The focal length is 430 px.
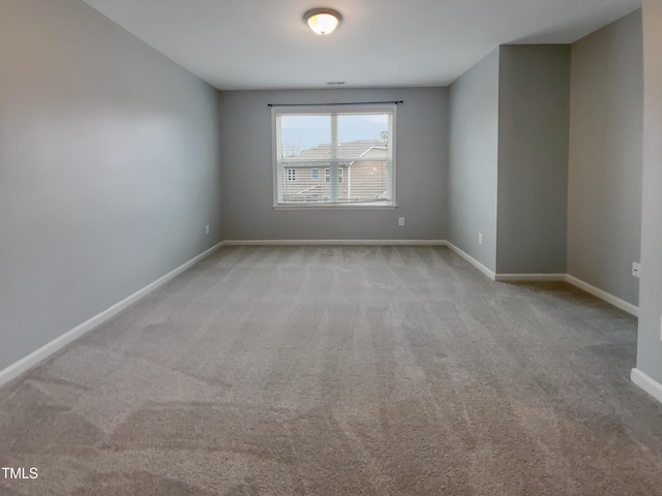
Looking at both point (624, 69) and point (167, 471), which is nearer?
point (167, 471)

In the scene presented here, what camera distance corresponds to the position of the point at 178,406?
6.43 feet

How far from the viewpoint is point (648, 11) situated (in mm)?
1928

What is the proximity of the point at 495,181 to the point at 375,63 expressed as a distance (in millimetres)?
1905

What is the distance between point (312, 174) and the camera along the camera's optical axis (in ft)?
21.4

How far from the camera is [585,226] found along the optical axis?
3912 mm

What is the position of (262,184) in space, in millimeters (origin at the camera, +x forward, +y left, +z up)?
(6441, 1041, 963)

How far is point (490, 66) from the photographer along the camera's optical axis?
4371 mm

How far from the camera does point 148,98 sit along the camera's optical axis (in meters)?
3.97

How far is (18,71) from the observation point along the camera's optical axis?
7.66 feet

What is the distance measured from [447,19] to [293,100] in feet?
10.4

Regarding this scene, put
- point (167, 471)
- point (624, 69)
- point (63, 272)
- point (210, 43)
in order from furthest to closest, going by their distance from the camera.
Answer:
point (210, 43) > point (624, 69) > point (63, 272) > point (167, 471)

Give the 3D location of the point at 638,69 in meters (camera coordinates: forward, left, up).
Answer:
(3.16, -2.28, 1.32)

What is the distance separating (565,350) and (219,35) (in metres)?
3.67

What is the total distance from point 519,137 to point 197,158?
3.72 metres

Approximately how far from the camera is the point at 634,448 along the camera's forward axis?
1.61 m

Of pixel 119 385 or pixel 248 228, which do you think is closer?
pixel 119 385

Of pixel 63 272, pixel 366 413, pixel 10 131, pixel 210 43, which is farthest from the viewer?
pixel 210 43

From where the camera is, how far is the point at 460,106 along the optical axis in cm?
554

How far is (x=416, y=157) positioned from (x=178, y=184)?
342 cm

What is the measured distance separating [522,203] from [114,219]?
3719 mm

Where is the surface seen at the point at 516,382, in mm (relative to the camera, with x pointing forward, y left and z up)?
(2162, -943, -686)

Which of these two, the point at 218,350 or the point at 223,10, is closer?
the point at 218,350
